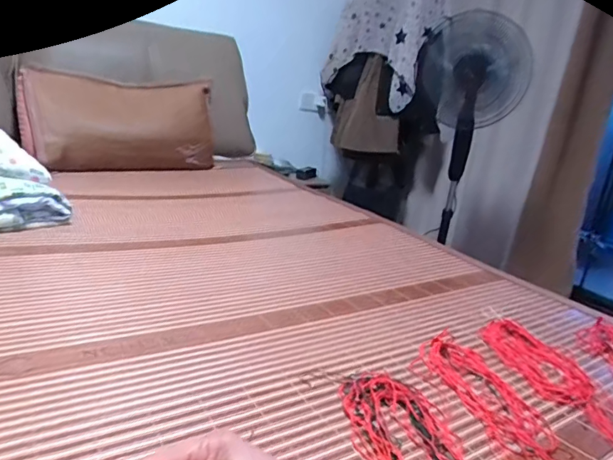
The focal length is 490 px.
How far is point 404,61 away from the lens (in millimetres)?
2313

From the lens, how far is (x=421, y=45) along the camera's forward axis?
2305 millimetres

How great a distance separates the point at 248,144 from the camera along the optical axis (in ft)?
7.234

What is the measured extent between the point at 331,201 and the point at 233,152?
73.0 centimetres

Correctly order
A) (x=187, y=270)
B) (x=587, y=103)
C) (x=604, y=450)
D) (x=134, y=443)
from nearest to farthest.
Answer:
1. (x=134, y=443)
2. (x=604, y=450)
3. (x=187, y=270)
4. (x=587, y=103)

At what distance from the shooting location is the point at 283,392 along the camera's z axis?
2.075ft

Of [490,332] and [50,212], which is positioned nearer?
[490,332]

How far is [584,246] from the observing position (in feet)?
7.898

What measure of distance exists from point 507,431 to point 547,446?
46 mm

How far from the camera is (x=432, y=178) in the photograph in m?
2.681

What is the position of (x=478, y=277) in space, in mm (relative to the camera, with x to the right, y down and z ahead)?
(411, 113, 1159)

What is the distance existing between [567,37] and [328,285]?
2.027 meters

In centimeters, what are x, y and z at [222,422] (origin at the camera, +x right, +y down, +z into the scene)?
(-9.8, 22.5, 56.8)

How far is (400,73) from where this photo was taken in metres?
2.334

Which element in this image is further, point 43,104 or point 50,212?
point 43,104

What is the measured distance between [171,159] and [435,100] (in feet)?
3.434

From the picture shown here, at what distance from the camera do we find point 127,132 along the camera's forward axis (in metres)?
1.783

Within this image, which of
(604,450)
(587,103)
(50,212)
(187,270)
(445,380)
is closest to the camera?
(604,450)

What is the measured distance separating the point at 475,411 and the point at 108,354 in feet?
1.634

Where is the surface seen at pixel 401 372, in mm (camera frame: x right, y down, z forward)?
(140, 210, 714)

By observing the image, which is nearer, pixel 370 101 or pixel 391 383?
pixel 391 383

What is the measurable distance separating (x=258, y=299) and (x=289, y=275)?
5.62 inches

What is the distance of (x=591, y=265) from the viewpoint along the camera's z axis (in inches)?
95.99
